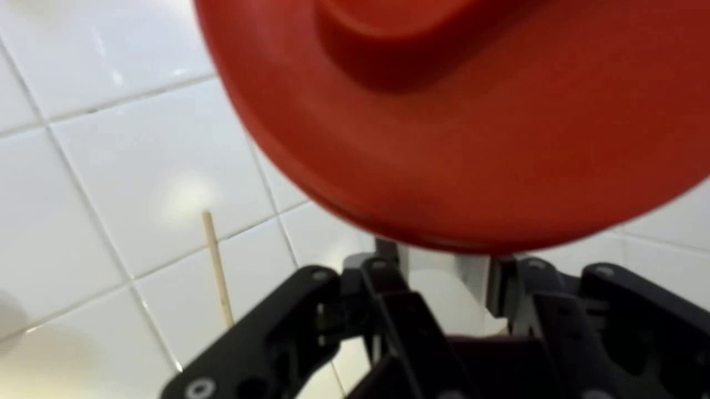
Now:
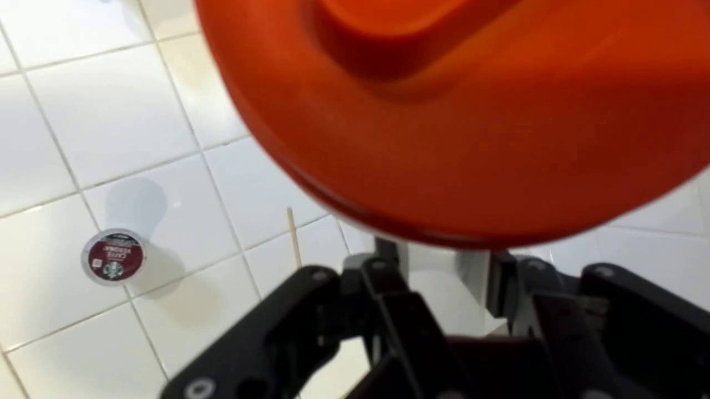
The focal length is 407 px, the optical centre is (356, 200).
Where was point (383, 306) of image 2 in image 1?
on the gripper
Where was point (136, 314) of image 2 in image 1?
out of view
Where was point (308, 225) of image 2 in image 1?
[236, 235]
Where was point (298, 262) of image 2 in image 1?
[222, 290]
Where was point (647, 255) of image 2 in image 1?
[687, 279]
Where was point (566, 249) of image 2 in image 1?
[572, 256]
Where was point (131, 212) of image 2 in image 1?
out of view
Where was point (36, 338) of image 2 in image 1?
out of view
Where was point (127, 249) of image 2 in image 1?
out of view
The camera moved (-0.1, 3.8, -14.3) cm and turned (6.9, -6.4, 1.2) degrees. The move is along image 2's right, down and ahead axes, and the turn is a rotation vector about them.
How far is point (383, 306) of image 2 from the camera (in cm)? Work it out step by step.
Same point in image 1: it moves with the camera, so can't triangulate
Depth ~ 9.8 cm
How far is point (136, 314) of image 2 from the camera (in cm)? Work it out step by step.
Same point in image 1: out of view, so can't triangulate
Depth ~ 39.1 cm
